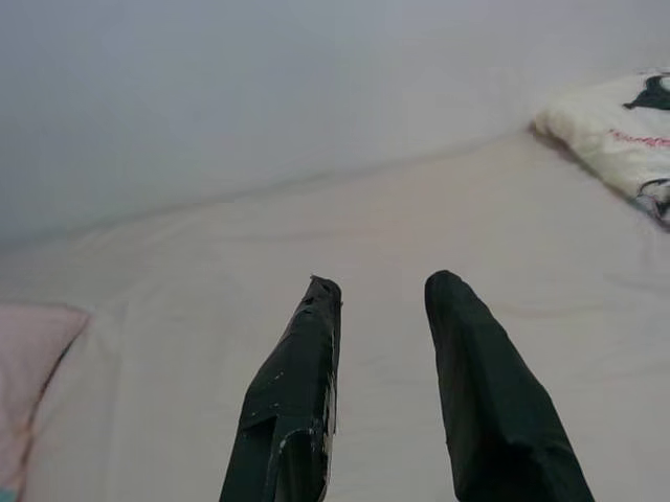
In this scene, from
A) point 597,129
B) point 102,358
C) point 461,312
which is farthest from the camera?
point 597,129

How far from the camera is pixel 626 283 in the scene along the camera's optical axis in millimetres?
575

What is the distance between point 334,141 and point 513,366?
2.676 ft

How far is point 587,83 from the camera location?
887 millimetres

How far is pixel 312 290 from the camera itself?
0.316ft

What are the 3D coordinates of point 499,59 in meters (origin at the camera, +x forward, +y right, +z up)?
(0.834, 0.320, 0.378)

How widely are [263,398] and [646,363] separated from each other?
564 mm

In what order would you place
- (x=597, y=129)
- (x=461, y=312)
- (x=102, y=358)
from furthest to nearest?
(x=597, y=129) > (x=102, y=358) > (x=461, y=312)

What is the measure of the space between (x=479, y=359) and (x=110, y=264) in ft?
2.693

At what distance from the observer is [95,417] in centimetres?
52.5

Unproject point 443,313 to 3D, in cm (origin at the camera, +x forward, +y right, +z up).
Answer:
(9.1, 2.3, -1.3)

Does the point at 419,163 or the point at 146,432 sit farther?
the point at 419,163

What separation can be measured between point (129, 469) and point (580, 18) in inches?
41.43

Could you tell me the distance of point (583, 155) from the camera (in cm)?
78.9

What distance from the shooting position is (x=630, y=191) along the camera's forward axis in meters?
0.698

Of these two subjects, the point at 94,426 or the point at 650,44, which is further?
the point at 650,44

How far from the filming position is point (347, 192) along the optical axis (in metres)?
0.830

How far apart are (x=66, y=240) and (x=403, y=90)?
71.9cm

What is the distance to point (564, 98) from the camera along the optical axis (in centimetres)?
86.3

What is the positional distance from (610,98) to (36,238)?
1162 mm

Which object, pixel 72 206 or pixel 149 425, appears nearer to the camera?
pixel 149 425

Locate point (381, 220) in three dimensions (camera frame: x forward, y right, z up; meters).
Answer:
(0.754, 0.078, 0.055)

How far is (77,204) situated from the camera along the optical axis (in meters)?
0.820
